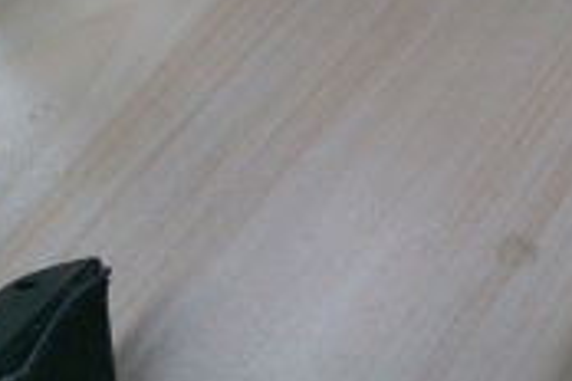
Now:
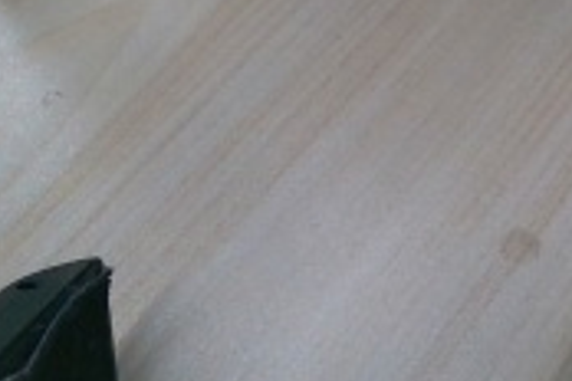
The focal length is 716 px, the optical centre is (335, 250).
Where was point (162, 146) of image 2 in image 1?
[153, 158]
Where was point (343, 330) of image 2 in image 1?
[341, 340]
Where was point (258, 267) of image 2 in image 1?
[253, 279]
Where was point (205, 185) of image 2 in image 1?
[197, 197]
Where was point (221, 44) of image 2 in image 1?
[210, 53]
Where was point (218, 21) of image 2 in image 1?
[206, 29]
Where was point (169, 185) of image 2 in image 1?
[161, 198]
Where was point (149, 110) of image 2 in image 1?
[139, 121]
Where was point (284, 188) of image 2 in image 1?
[277, 198]
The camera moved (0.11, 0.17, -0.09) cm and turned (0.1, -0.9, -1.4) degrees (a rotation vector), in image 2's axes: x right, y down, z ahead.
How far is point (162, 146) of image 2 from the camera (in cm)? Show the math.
Match in image 1: (153, 158)
Lens distortion: small
Without the rotation = (153, 158) rotated by (-0.1, 0.9, 1.4) degrees = (167, 155)
Parallax in y = 155 − 146 = 9 px, too small to triangulate
Depth by eye ≈ 12.5 cm
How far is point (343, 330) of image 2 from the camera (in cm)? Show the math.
Match in image 1: (341, 340)
Lens distortion: small
Without the rotation = (341, 340) rotated by (-0.1, 0.9, 1.4) degrees = (350, 342)
Parallax in y = 342 − 330 = 12 px
Pixels from centre = 342 − 250 = 92 px
Depth = (focal length × move down − pixels from centre × move ahead) ÷ parallax = (716 × 0.17 − 92 × (-0.09)) ÷ 12 = (121.72 − (-8.28)) ÷ 12 = 130 ÷ 12 = 10.8 cm
